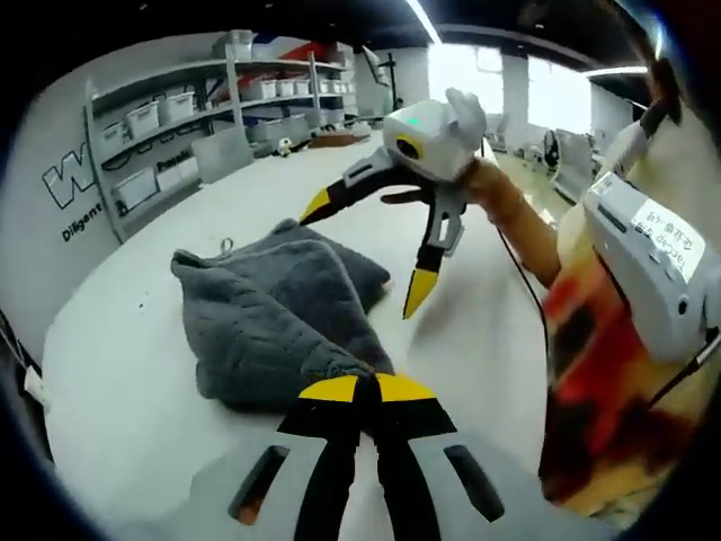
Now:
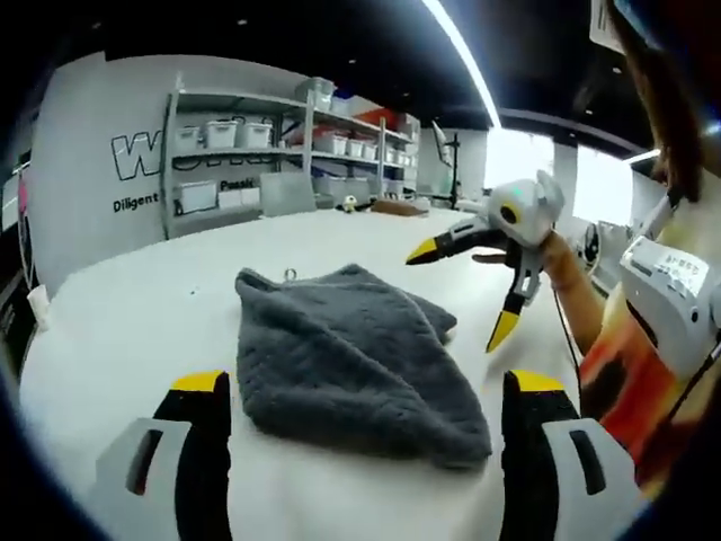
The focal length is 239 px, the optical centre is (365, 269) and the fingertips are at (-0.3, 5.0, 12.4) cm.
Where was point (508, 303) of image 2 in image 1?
[422, 258]
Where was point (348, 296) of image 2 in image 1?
[278, 264]
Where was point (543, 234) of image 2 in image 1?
[462, 166]
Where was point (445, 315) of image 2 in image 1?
[376, 269]
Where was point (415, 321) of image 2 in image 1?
[336, 285]
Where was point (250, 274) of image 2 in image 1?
[184, 254]
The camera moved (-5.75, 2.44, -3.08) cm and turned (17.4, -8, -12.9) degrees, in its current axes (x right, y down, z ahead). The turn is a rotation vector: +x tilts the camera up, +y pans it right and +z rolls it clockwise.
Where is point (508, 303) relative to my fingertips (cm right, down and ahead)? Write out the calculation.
Same point in image 1: (422, 258)
Lens distortion: too large to triangulate
Depth ≈ 22.3 cm
Right of the camera ≈ 15.5 cm
Down from the camera ≈ 3.6 cm
Offset = (right, down, depth) − fingertips = (15.5, 3.6, 22.3) − (-0.3, 5.0, 12.4) = (15.8, -1.4, 9.9) cm
Between the fingers? no
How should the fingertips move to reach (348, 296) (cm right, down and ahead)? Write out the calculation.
Same point in image 1: (278, 264)
Lens distortion: too large to triangulate
Depth ≈ 34.5 cm
Right of the camera = (x − centre x) × depth / focal length = (348 − 365) × 34.5 / 239 = -2.5 cm
Down from the camera = (y − centre y) × depth / focal length = (296 − 269) × 34.5 / 239 = 3.9 cm
Offset = (right, down, depth) − fingertips = (-2.5, 3.9, 34.5) − (-0.3, 5.0, 12.4) = (-2.2, -1.1, 22.1) cm
Between the fingers? no
